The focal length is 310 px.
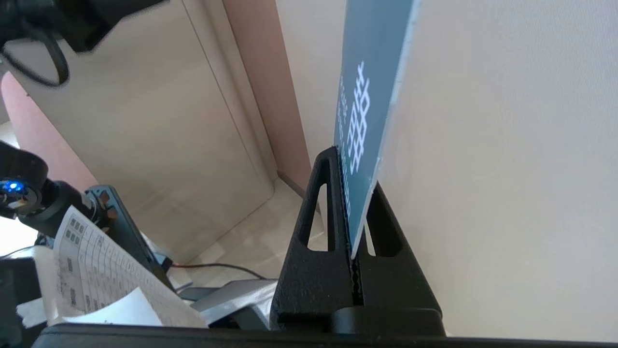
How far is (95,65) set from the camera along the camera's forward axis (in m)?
0.610

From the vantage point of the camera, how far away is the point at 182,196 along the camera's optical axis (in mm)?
900

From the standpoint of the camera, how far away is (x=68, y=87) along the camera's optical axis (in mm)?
602

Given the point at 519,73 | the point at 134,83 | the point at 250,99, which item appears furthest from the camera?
the point at 250,99

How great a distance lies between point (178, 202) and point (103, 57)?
0.423 meters

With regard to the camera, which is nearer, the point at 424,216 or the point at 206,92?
the point at 424,216

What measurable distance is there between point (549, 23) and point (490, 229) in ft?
0.953

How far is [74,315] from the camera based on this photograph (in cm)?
21.5

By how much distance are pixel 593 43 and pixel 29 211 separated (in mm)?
637

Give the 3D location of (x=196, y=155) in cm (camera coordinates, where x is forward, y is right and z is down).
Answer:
(86.7, -31.6, -5.5)

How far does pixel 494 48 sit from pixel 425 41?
0.071 meters

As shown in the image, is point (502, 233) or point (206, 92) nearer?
point (502, 233)

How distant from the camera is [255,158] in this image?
1.034m

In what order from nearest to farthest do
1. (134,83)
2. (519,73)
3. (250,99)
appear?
(519,73)
(134,83)
(250,99)

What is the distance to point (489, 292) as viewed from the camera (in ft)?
1.802

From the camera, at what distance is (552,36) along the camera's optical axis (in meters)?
0.243

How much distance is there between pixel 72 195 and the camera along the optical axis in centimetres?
47.0

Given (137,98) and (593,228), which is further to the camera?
(137,98)

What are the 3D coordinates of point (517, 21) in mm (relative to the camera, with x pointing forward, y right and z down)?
(254, 171, -126)

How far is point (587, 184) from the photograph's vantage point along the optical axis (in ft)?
0.977

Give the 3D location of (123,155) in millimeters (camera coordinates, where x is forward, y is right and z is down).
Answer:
(728, -438, -46)

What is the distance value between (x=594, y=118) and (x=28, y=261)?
1.485ft

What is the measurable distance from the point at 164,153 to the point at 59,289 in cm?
62.3
